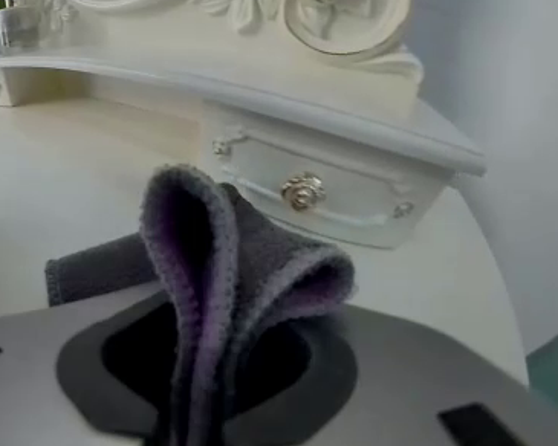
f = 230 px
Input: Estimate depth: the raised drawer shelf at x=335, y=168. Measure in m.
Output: About 0.131 m.
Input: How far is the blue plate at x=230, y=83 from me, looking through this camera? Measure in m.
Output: No blue plate in view, so I can't say.
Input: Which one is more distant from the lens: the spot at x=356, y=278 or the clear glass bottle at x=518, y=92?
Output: No clear glass bottle in view, so I can't say.
